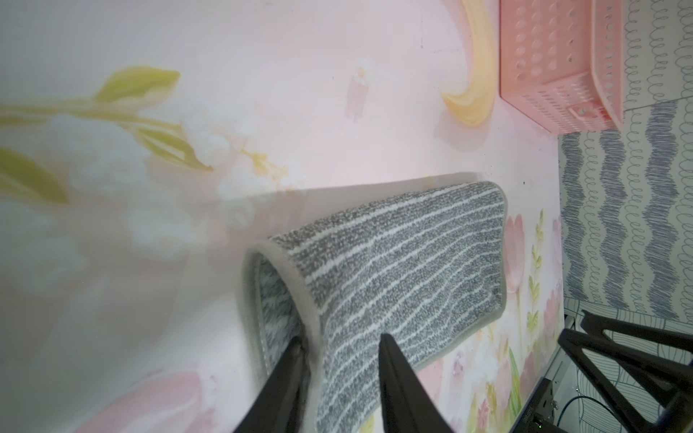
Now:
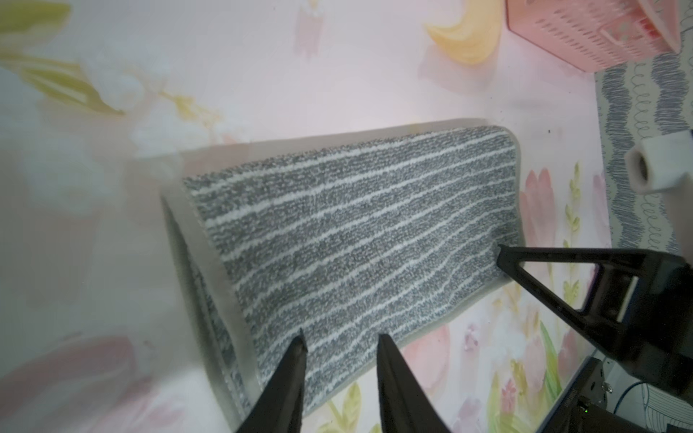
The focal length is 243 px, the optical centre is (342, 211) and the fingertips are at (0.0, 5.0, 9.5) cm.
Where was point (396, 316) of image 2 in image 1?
[411, 348]
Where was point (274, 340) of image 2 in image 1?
[330, 381]
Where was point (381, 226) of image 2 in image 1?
[405, 269]
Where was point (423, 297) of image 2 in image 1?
[433, 332]
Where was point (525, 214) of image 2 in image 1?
[504, 256]
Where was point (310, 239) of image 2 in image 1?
[361, 285]
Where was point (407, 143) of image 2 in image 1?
[429, 198]
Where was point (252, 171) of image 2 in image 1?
[328, 229]
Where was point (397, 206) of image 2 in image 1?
[417, 251]
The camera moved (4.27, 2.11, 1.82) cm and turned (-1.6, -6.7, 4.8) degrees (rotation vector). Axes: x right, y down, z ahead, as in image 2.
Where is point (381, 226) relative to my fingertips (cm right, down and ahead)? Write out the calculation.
Match in image 1: (405, 269)
Lens distortion: small
Without the rotation = (405, 269) rotated by (1.6, 6.7, -4.8) degrees = (440, 257)
Parallax in x = 440 - 381 = 59 px
Pixels from centre = 440 - 342 = 98 px
Depth = (focal length × move right - pixels from centre × move ahead) / parallax = (243 × 4.27 - 98 × 1.82) / 59 = (1037.61 - 178.36) / 59 = 859.25 / 59 = 14.6 cm
Right of the camera = (x - centre x) × depth / focal length = (381 - 342) × 14.6 / 243 = 2.3 cm
Down from the camera = (y - centre y) × depth / focal length = (226 - 211) × 14.6 / 243 = 0.9 cm
From the fingertips = (right, down, depth) - fingertips = (2.3, 0.9, 14.6) - (0.0, 5.0, 9.5) = (2.3, -4.1, 5.1) cm
Between the fingers? no
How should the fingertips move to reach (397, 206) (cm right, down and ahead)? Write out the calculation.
Match in image 1: (417, 251)
Lens distortion: small
Without the rotation = (417, 251) rotated by (1.6, 6.7, -4.8) degrees = (452, 238)
Parallax in x = 452 - 397 = 55 px
Pixels from centre = 452 - 342 = 110 px
Depth = (focal length × move right - pixels from centre × move ahead) / parallax = (243 × 4.27 - 110 × 1.82) / 55 = (1037.61 - 200.2) / 55 = 837.41 / 55 = 15.2 cm
Right of the camera = (x - centre x) × depth / focal length = (397 - 342) × 15.2 / 243 = 3.4 cm
Down from the camera = (y - centre y) × depth / focal length = (206 - 211) × 15.2 / 243 = -0.3 cm
From the fingertips = (right, down, depth) - fingertips = (3.4, -0.3, 15.2) - (0.0, 5.0, 9.5) = (3.4, -5.3, 5.7) cm
Between the fingers? no
